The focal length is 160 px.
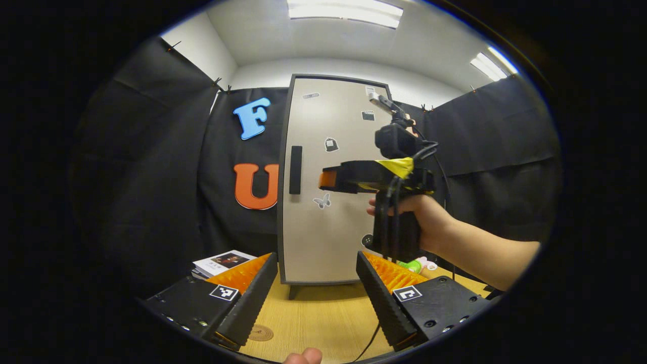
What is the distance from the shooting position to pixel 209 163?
0.768 meters

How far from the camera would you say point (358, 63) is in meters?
1.141

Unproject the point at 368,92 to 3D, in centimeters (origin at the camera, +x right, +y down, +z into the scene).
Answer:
(17.0, -36.9, 48.0)

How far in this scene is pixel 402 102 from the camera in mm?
1032

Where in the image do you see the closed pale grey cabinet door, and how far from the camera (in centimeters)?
(341, 232), 42.9 centimeters

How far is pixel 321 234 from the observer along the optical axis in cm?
42.3

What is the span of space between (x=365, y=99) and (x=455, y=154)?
893 millimetres

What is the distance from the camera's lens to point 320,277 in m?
0.412

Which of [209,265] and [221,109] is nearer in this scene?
[209,265]

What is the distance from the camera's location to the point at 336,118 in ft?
1.496

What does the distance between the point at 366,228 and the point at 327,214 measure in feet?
0.402

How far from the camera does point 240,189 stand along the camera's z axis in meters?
0.809

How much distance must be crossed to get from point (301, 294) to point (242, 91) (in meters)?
1.403

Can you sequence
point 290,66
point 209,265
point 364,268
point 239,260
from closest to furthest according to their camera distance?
1. point 364,268
2. point 209,265
3. point 239,260
4. point 290,66

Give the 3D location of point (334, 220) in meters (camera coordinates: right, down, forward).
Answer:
(0.037, 0.114, 0.429)

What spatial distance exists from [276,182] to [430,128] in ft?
4.047

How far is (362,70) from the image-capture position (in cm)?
113.3

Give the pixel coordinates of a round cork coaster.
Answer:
[260, 333]

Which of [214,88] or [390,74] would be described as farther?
[390,74]
